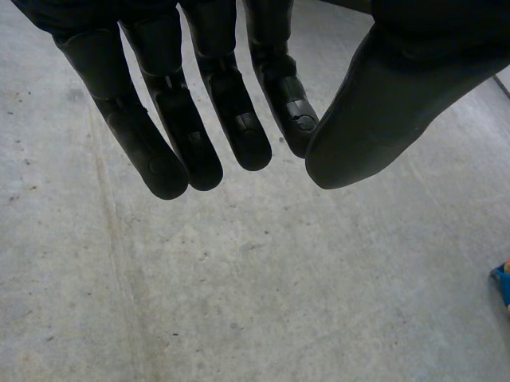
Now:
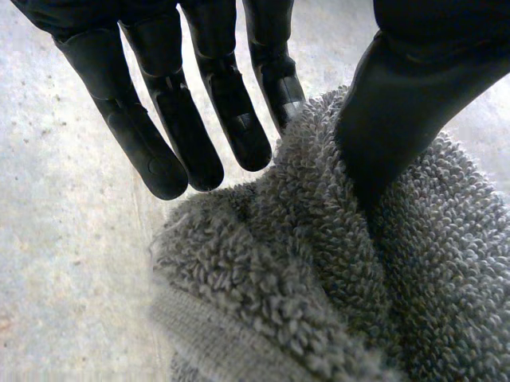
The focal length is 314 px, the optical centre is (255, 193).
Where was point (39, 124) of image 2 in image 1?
[6, 191]
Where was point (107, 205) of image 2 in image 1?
[82, 269]
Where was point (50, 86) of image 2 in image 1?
[18, 151]
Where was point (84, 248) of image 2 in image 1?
[58, 322]
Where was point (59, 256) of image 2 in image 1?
[29, 333]
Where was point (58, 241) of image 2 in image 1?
[28, 316]
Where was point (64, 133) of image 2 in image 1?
[34, 197]
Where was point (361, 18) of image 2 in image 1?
[326, 56]
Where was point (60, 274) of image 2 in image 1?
[30, 353]
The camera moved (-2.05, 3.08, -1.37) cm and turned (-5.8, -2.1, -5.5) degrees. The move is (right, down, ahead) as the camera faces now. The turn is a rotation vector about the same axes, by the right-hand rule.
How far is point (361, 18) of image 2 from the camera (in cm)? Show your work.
Same point in image 1: (326, 56)
Lens distortion: small
Without the rotation = (326, 56) rotated by (5.8, 2.1, 5.5) degrees = (357, 23)
Disparity in y = 23 - 18 = 5 px, too small to triangulate
Estimated depth ≈ 125.5 cm
